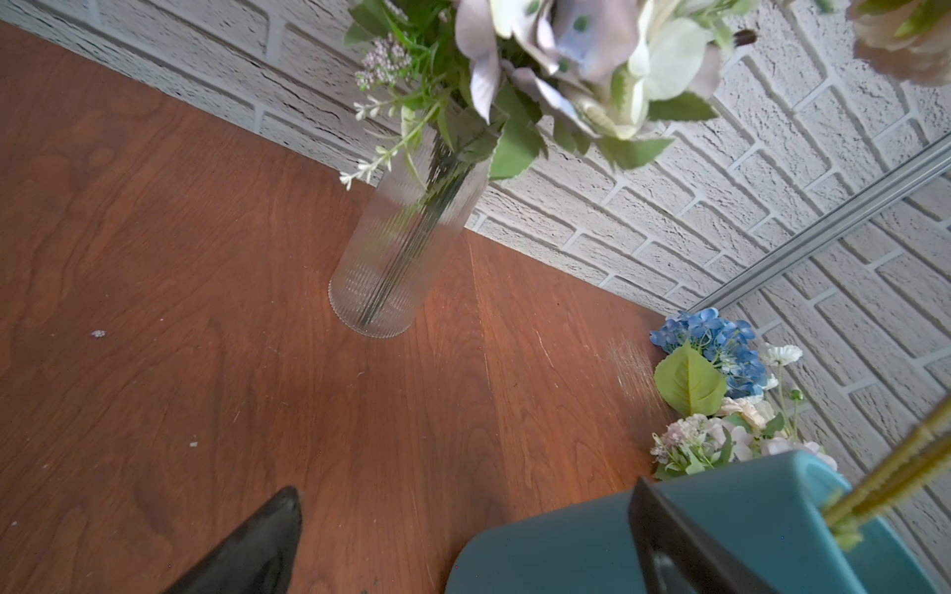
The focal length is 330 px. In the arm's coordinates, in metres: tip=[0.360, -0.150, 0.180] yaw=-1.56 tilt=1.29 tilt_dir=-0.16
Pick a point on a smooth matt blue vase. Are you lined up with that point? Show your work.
Smooth matt blue vase: pixel (754, 502)
Spot straight below the gripper: (326, 580)
Error right in the image: about 0.091 m
Error up in the image: about 0.003 m
Image right, in the arm's axes = (cos(yaw), sin(yaw)) = (cos(-1.56), sin(-1.56)) = (0.011, -1.000)
Image up, in the arm's axes = (-sin(yaw), cos(yaw)) = (1.000, 0.011)
Move = error right * image right + error up * image up = 0.091 * (0.011, -1.000) + 0.003 * (1.000, 0.011) = (0.004, -0.091) m
New position = tip + move = (0.360, -0.150) + (0.004, -0.091) = (0.364, -0.241) m
Length of the move = sqrt(0.004^2 + (-0.091)^2) = 0.091 m
Lined up (within 0.02 m)? 0.091 >= 0.02, so no
